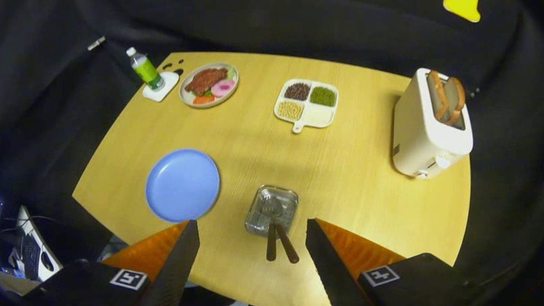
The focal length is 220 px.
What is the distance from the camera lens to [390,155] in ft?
1.482

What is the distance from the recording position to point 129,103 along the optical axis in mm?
669

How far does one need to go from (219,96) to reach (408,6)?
63.0cm

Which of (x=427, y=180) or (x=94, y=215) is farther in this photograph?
(x=94, y=215)

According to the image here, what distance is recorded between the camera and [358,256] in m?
0.097

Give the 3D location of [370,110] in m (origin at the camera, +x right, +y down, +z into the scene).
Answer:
(0.259, -0.124, 0.524)

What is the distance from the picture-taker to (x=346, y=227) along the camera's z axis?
38.8cm

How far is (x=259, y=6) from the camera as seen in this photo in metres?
0.508

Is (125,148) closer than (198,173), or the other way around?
(198,173)

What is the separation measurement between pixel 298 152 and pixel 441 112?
12.58 inches

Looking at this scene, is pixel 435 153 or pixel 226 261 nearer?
pixel 435 153

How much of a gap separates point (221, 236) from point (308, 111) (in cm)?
38.4

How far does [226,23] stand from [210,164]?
1.759 ft

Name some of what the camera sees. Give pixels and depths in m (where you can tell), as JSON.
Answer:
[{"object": "wooden table", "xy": [355, 187], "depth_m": 0.427}, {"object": "green bottle", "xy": [145, 69], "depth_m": 0.570}, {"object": "wire cutlery holder", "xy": [272, 209]}, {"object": "blue plate", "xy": [182, 185], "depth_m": 0.484}, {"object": "white toaster", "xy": [430, 124], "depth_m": 0.297}]

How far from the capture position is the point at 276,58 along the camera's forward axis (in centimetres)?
67.8

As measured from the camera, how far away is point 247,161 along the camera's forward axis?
1.633 ft

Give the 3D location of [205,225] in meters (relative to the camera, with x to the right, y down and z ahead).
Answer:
(-0.139, 0.180, 0.433)

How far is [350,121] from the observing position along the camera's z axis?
20.22 inches
